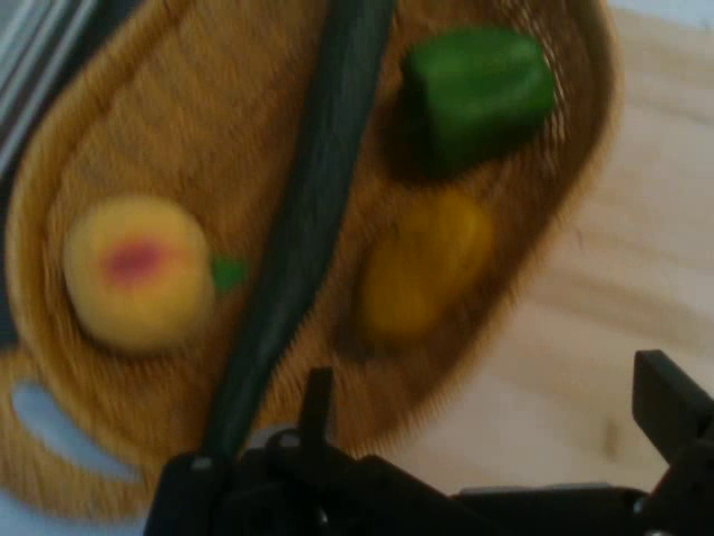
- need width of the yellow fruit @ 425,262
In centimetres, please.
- The estimated width of the yellow fruit @ 425,262 is 5.3 centimetres.
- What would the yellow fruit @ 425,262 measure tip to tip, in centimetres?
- Along its longest axis, the yellow fruit @ 425,262 measures 9.4 centimetres.
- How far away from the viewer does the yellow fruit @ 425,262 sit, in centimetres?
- The yellow fruit @ 425,262 appears at a camera distance of 34.1 centimetres.
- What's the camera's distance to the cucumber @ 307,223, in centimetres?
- The camera sees the cucumber @ 307,223 at a depth of 36.2 centimetres.
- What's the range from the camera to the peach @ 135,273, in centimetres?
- The camera is separated from the peach @ 135,273 by 35.1 centimetres.
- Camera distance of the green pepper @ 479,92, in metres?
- From the viewpoint of this photo, the green pepper @ 479,92 is 0.368 metres away.
